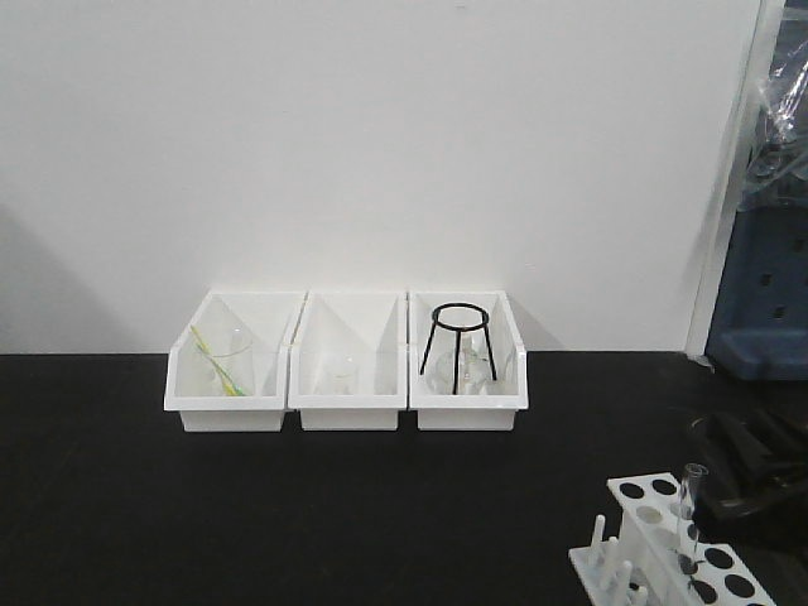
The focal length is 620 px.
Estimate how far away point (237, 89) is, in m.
0.866
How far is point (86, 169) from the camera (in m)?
0.911
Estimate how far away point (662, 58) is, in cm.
85.7
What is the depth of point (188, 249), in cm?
96.1
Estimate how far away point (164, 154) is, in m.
0.906
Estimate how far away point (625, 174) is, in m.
0.923
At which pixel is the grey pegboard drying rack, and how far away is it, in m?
(759, 328), 0.985 m
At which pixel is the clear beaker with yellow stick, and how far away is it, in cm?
(231, 361), 98.5 cm
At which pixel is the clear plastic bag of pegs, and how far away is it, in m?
(777, 176), 0.822 m
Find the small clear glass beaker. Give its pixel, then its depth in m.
(342, 369), 0.969 m
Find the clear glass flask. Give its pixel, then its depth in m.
(474, 380), 0.911 m
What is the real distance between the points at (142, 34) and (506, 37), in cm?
49.2
